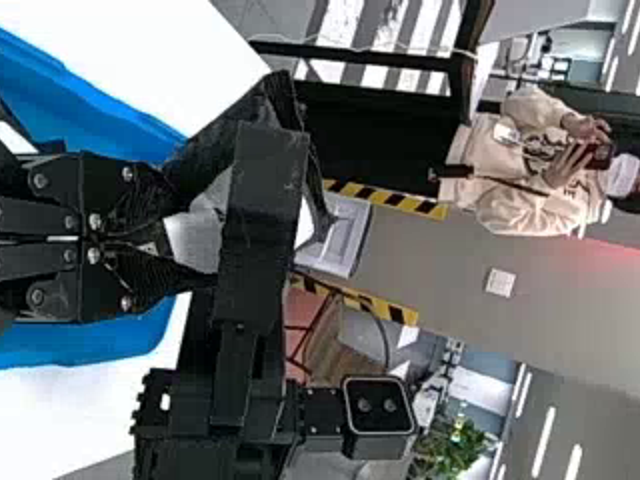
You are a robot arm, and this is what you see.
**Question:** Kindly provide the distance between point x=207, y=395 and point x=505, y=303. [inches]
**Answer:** ~86.9 in

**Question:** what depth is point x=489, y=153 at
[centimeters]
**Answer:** ~141.3 cm

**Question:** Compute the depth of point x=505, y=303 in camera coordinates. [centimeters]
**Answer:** ~217.5 cm

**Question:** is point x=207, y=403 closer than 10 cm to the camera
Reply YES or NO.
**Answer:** NO

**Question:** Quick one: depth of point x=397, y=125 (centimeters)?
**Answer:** ~157.1 cm

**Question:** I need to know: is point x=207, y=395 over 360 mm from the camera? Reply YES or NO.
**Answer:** NO

